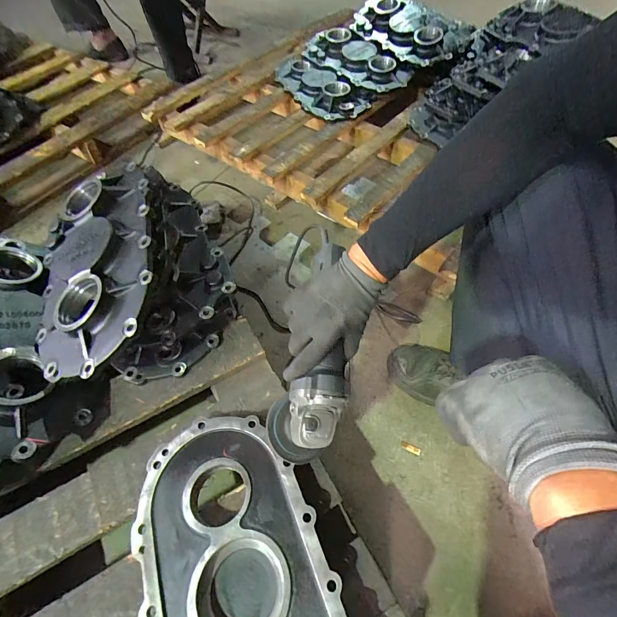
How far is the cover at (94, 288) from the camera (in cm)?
54.5
